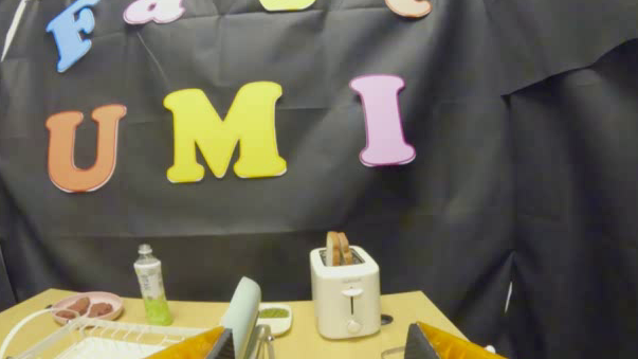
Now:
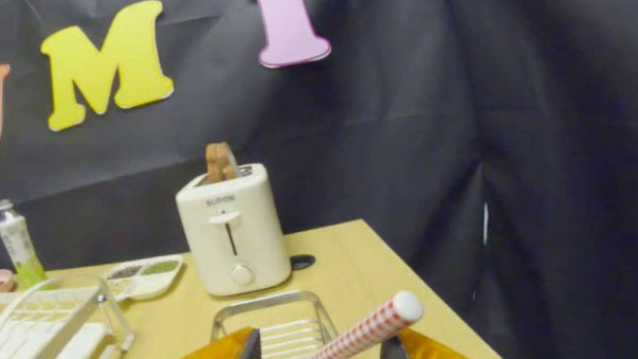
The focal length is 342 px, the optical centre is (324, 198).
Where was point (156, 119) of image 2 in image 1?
[268, 191]
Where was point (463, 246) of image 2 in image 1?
[489, 313]
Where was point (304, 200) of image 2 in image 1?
hidden
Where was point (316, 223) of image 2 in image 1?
[387, 290]
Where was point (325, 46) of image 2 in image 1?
[411, 152]
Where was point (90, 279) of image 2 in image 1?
[207, 314]
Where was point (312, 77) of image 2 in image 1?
[396, 175]
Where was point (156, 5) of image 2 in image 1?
[276, 89]
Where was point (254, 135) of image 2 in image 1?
[348, 217]
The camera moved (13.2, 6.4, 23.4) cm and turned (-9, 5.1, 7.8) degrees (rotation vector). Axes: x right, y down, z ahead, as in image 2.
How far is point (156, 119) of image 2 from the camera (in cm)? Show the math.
Same point in image 1: (268, 191)
Lens distortion: too large to triangulate
Depth by eye ≈ 67.7 cm
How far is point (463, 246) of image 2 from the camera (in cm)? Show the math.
Same point in image 1: (489, 313)
Lens distortion: too large to triangulate
Depth by eye ≈ 85.9 cm
